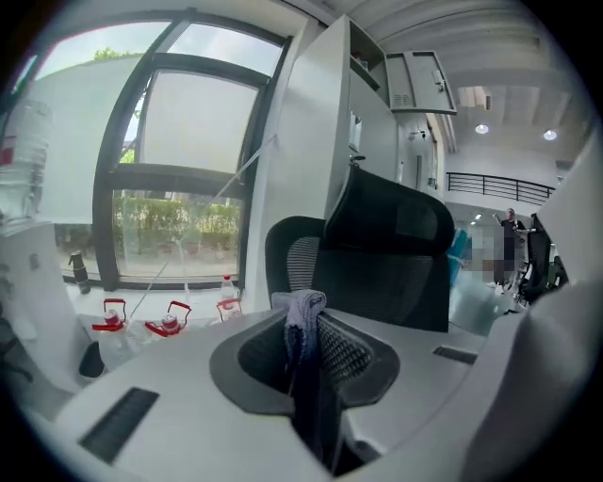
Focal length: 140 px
Camera-to-point (x=212, y=161) range, in m? Tell me briefly. -> I'd say 0.789 meters.
Compare point (x=265, y=219) with the greyish-blue cloth: which one is closer to the camera? Tell me briefly. -> The greyish-blue cloth, I think.
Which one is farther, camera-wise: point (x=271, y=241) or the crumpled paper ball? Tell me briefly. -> I don't see a crumpled paper ball.
Work out how much farther point (x=177, y=306) lies from the camera than point (x=384, y=211) does. Use m. Tell me briefly. -> 0.221 meters, approximately.
